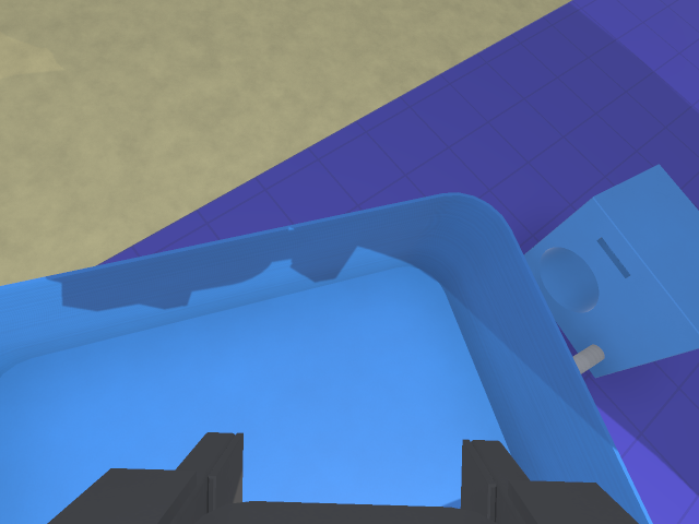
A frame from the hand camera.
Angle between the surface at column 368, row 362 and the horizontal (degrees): 0 deg
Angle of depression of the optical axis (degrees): 65 deg
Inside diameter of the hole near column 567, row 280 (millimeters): 44 mm
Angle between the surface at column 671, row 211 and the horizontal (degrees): 0 deg
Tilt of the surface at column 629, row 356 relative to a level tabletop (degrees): 90 deg
